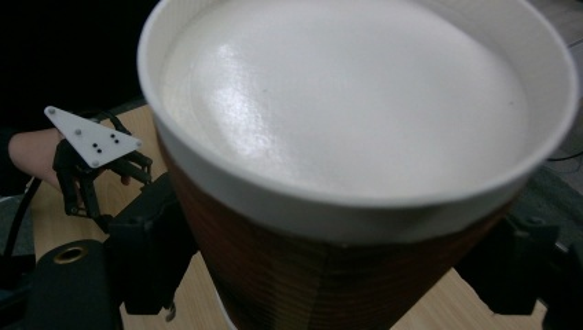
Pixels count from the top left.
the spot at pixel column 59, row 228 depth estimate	48.1 centimetres
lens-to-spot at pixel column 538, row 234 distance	6.5 centimetres
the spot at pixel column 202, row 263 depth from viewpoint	45.1 centimetres
